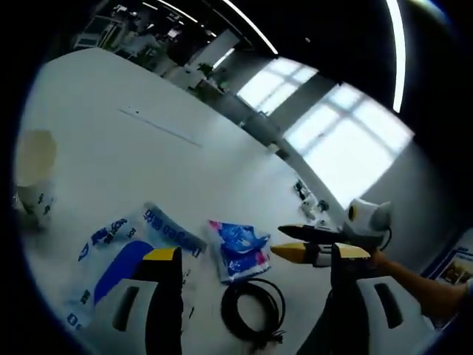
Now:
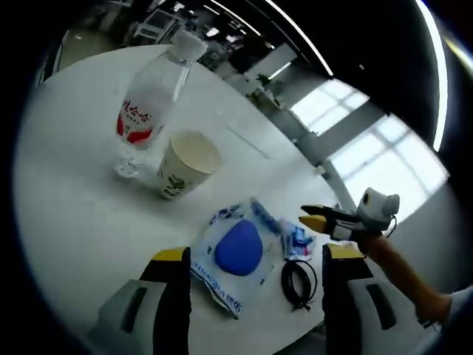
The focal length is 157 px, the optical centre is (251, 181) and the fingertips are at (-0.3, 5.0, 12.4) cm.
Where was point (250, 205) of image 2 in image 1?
[145, 215]
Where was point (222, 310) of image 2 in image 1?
out of view
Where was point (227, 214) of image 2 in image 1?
[106, 237]
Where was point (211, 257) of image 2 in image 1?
[90, 306]
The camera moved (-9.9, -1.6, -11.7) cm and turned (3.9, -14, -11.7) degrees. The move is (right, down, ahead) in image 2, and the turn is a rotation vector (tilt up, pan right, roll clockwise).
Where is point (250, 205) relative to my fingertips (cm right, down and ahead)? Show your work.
In image 1: (145, 215)
Lens distortion: too large to triangulate
Estimated depth ≈ 31.2 cm
Right of the camera = (x − centre x) × depth / focal length = (250 − 251) × 31.2 / 157 = -0.2 cm
Down from the camera = (y − centre y) × depth / focal length = (205 − 181) × 31.2 / 157 = 4.8 cm
Offset = (right, down, depth) − fingertips = (-0.2, 4.8, 31.2) − (-0.3, 5.0, 12.4) = (0.1, -0.2, 18.8) cm
Between the fingers? no
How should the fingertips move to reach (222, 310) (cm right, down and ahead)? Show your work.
In image 1: out of view, so can't triangulate
Estimated depth ≈ 15.0 cm
Right of the camera ≈ -3.8 cm
Down from the camera ≈ 16.7 cm
Offset = (right, down, depth) − fingertips = (-3.8, 16.7, 15.0) − (-0.3, 5.0, 12.4) = (-3.5, 11.7, 2.6) cm
Between the fingers? no
